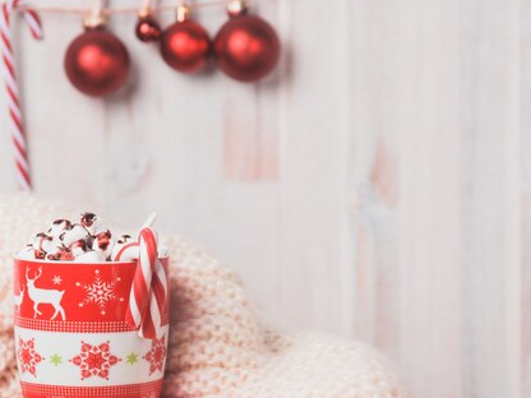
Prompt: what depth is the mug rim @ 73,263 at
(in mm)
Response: 887 mm.

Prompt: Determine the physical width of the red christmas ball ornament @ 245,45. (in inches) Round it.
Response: 2 in.

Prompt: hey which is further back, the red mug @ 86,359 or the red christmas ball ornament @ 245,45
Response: The red christmas ball ornament.

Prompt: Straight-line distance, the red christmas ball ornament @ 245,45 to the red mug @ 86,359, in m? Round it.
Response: 0.42 m.

